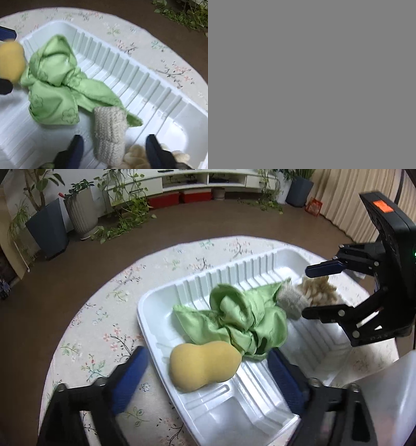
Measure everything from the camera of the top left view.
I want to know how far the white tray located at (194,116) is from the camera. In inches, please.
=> Approx. 6 inches
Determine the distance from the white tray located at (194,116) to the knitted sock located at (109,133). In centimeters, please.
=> Approx. 10 centimeters
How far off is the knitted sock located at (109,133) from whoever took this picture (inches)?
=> Approx. 5 inches
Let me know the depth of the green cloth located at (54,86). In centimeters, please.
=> Approx. 13 centimeters
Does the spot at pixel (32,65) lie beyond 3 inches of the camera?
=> Yes
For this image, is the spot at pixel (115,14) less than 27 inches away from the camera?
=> No
